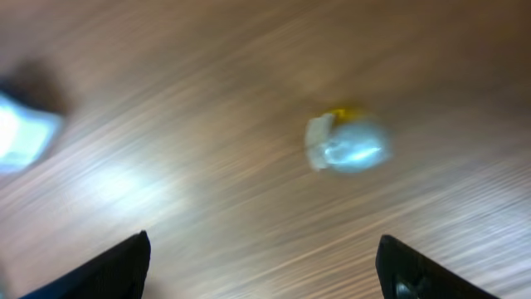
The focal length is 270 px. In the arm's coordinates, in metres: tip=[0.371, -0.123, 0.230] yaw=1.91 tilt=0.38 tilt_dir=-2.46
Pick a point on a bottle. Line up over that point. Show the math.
Bottle: pixel (30, 125)
Going straight down, the gripper lands at: (289, 163)
Error right in the image ~ -0.325 m
Error up in the image ~ 0.044 m
Image right, in the arm's axes = (cos(yaw), sin(yaw)) = (cos(1.91), sin(1.91)) = (-0.333, 0.943)
Image up, in the arm's axes = (-sin(yaw), cos(yaw)) = (-0.943, -0.333)
Move = error right * image right + error up * image up = -0.325 * (-0.333, 0.943) + 0.044 * (-0.943, -0.333) = (0.067, -0.321) m
Target = tip + move = (0.371, -0.123) + (0.067, -0.321) = (0.438, -0.444) m
Distance to move = sqrt(0.067**2 + (-0.321)**2) = 0.328 m
Lined up before the move (within 0.02 m)? 0.328 >= 0.02, so no
